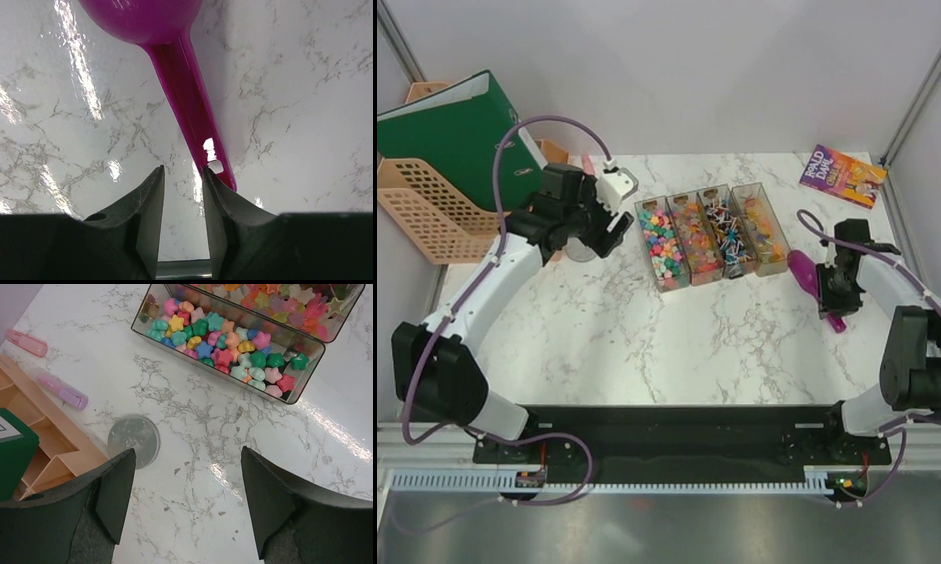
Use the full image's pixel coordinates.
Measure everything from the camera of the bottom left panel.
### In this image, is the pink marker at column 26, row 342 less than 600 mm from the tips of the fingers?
Yes

